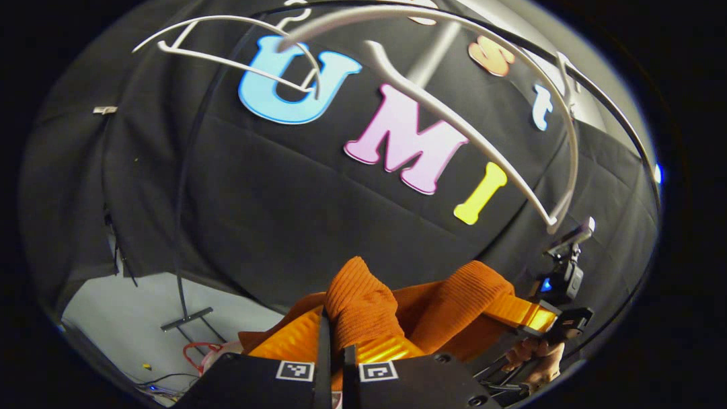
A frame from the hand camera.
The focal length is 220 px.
1. Figure out whether the orange garment at 364,301 or the surface at 413,154 is nearer the camera.
The orange garment at 364,301.
2. Where along the depth axis is the surface at 209,151, counting from the camera?
560 mm.
3. distance camera the surface at 354,108
558 mm.
4. So is the surface at 187,72 further from the camera than 200 mm, would you say? Reply YES or NO.
YES.
5. what is distance between the surface at 344,146 and the orange garment at 364,301
560 mm.
